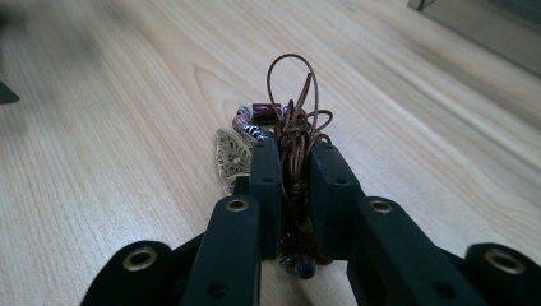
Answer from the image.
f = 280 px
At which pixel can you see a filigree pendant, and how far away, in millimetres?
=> (231, 153), 107 mm
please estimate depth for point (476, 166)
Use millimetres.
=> 117
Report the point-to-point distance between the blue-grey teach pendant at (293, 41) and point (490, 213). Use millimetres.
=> no blue-grey teach pendant in this image
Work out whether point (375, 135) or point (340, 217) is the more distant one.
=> point (375, 135)
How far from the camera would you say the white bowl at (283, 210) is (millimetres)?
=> white bowl not found
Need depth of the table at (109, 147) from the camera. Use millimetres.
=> 128
